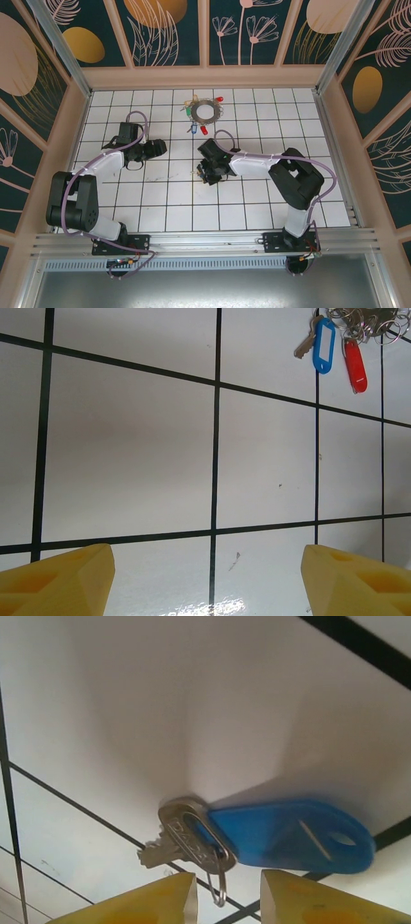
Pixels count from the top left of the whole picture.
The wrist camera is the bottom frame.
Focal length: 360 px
> The desk at pixel column 112, row 670 or point column 236, row 899: which one is farther away from the camera?
Looks like point column 236, row 899.
> For the log: distance between point column 221, row 624 and the desk at pixel column 112, row 670?
I get 2.9 centimetres.
> How much distance separates the camera from point column 361, row 627?
Somewhere near 4.9 centimetres.
> Guess how far point column 291, row 691 is from the lens.
It's roughly 6.1 centimetres from the lens.
> At what distance from the camera does point column 221, row 624 appear?
Its depth is about 5.8 centimetres.
